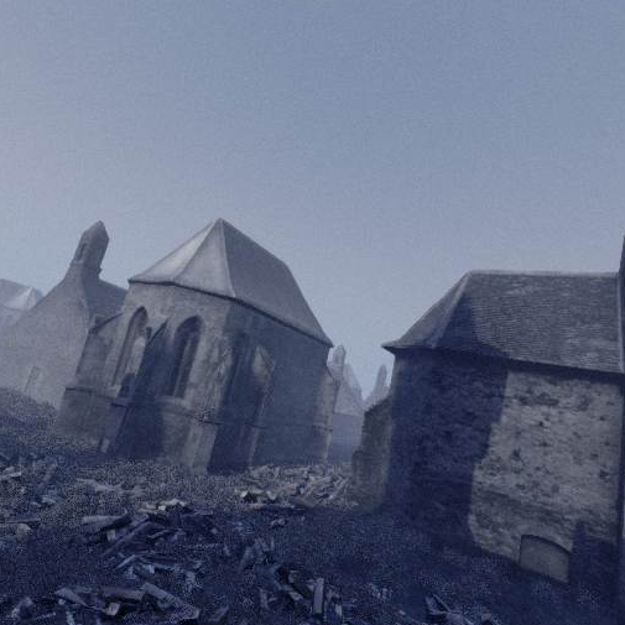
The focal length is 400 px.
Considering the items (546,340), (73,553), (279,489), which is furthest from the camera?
(279,489)

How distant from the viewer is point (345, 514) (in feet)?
47.6

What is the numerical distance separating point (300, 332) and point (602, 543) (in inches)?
612

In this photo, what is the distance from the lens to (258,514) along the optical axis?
12720 mm

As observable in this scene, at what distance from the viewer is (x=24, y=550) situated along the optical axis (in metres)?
7.34

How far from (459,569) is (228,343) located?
11866mm

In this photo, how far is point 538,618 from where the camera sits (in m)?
10.3

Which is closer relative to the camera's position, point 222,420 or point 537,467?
point 537,467

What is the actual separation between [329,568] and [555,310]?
1270cm

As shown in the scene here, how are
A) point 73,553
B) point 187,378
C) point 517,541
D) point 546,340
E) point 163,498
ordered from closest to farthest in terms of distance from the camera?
point 73,553, point 163,498, point 517,541, point 546,340, point 187,378

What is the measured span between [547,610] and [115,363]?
17645 mm

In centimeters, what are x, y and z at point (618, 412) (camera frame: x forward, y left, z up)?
(1266, -974, -321)

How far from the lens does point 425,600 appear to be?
31.3 ft

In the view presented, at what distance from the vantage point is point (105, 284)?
98.9 ft

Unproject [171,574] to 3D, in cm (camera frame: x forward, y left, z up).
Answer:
(807, 285, -530)

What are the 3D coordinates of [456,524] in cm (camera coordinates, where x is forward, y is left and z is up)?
(1396, -502, -742)

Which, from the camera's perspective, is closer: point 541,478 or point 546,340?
point 541,478

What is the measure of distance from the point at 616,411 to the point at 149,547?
46.2ft

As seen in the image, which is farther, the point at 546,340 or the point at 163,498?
the point at 546,340

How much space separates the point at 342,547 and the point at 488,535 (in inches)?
219

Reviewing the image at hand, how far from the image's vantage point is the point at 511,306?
16535 millimetres

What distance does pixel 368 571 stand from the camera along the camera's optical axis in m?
10.9

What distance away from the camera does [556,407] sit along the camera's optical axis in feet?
44.2
